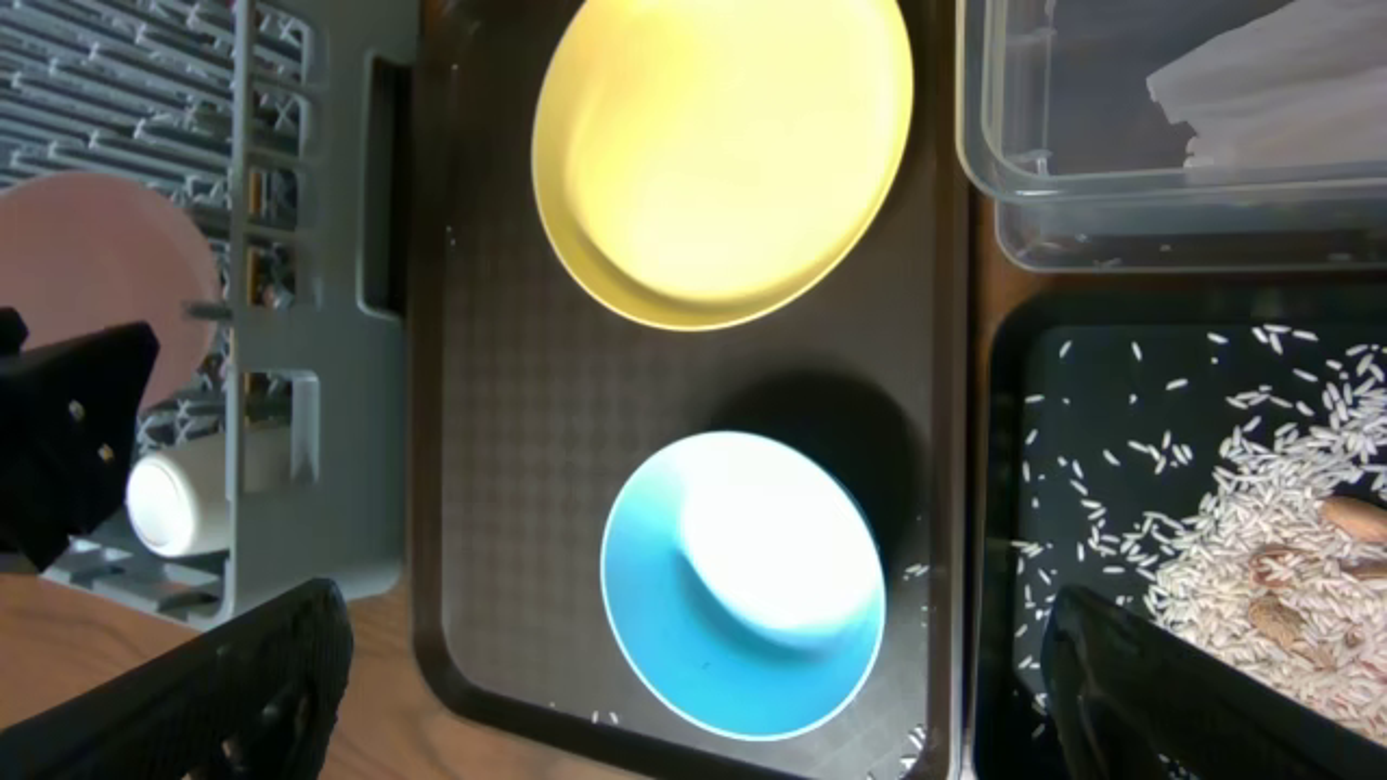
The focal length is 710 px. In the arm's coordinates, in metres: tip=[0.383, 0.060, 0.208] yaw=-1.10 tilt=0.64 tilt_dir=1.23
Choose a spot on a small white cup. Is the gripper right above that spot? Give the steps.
Small white cup: at (185, 497)
Where the gripper would land: (927, 482)
Gap right in the picture: about -0.353 m
Gap up in the picture: about -0.020 m
Picture right, in the arm's axes = (cos(yaw), sin(yaw)) = (cos(-1.10), sin(-1.10)) = (0.454, -0.891)
Picture up, in the arm's axes = (-sin(yaw), cos(yaw)) = (0.891, 0.454)
Move = gap right * picture right + gap up * picture up = -0.353 * (0.454, -0.891) + (-0.020) * (0.891, 0.454) = (-0.178, 0.305) m
Target = tip + move = (0.383, 0.060) + (-0.178, 0.305) = (0.205, 0.365) m
Distance to move = sqrt((-0.178)^2 + 0.305^2) = 0.353 m
Lined up (within 0.02 m)? 0.353 >= 0.02, so no
